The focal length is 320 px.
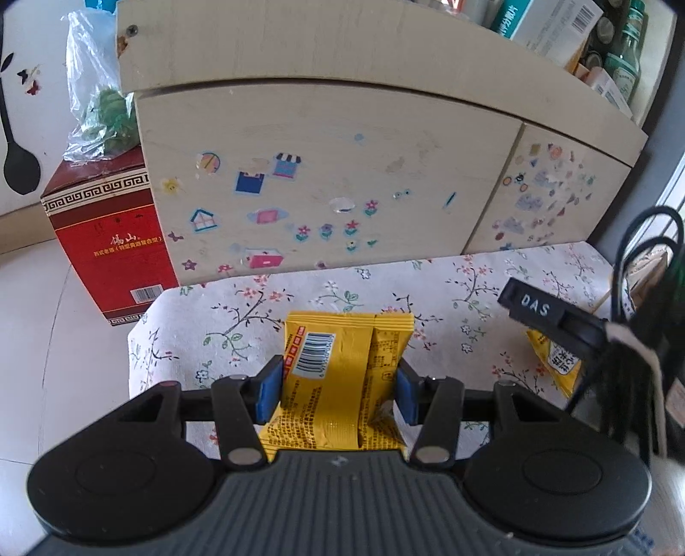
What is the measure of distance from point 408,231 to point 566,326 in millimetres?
149

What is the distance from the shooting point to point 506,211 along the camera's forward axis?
27.3 centimetres

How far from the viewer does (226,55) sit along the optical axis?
0.403ft

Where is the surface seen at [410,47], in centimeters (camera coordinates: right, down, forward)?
(4.1, -13.7, 14.1)

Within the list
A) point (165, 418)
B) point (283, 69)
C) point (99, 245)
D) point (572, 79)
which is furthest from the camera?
point (99, 245)

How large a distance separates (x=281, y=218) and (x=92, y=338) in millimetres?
501

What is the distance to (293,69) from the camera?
139 millimetres

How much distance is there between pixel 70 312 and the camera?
1.564 feet

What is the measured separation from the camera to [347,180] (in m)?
0.205

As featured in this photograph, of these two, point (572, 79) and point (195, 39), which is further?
point (572, 79)

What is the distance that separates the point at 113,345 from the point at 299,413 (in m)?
0.512

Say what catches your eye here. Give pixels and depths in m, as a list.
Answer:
- red carton (112, 240): 0.359 m
- yellow snack packet (338, 376): 0.130 m
- floral tablecloth (239, 307): 0.224 m
- stickered wooden cabinet (333, 171): 0.198 m

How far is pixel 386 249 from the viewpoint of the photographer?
0.882ft

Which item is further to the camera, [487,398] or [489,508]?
[487,398]

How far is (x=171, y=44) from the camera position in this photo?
0.107 meters

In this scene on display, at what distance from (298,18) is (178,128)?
88 mm

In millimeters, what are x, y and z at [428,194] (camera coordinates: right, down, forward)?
(70, -71, 233)

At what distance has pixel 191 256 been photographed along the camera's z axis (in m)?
0.218
